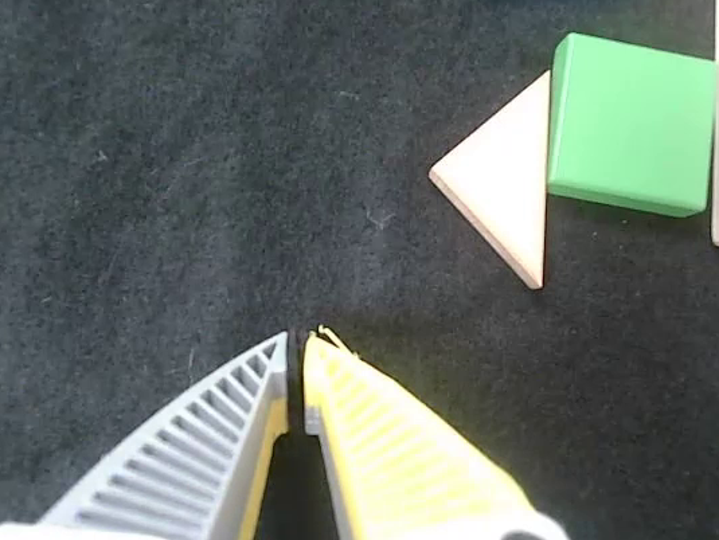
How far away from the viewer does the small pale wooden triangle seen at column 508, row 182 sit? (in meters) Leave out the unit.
0.140
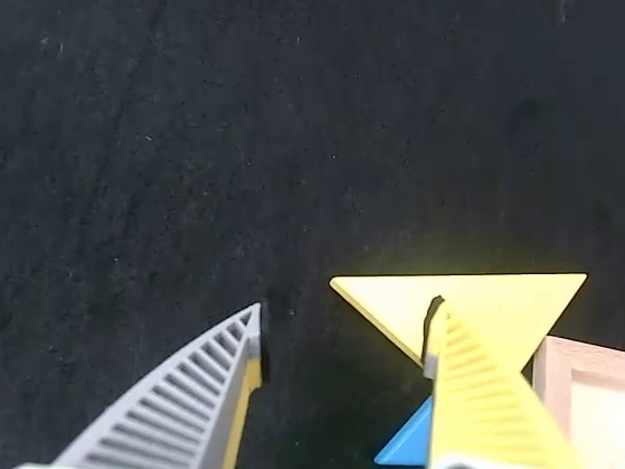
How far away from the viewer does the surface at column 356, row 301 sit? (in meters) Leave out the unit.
0.168
